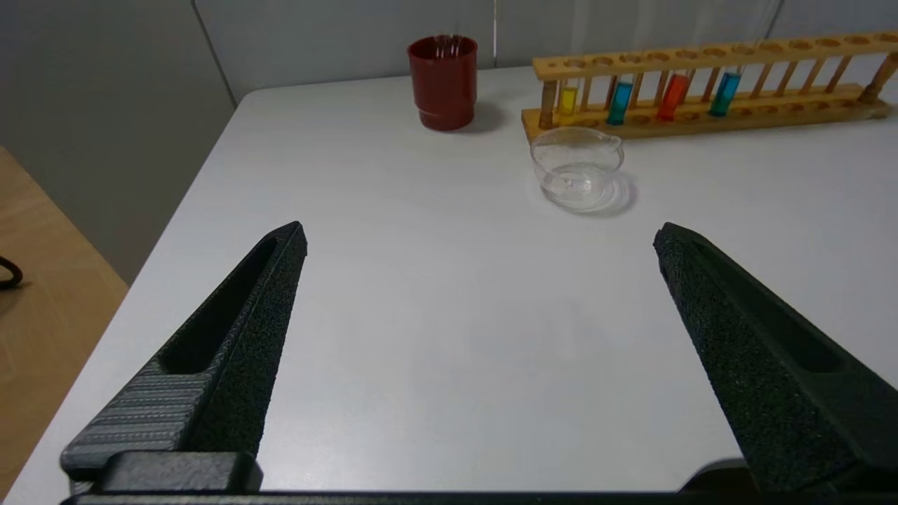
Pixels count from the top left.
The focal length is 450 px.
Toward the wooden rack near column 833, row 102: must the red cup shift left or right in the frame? right
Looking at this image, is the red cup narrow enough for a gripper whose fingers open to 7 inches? Yes
